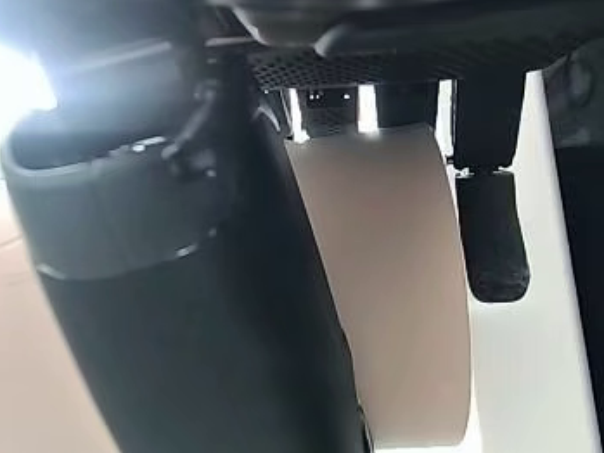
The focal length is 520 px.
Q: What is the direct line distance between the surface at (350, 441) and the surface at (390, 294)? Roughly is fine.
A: 3cm
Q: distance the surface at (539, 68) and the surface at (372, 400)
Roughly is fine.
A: 7cm
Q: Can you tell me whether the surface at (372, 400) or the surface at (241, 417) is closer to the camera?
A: the surface at (241, 417)
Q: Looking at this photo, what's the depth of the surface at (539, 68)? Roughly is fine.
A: 8cm
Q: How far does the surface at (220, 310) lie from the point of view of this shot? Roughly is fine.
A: 6cm
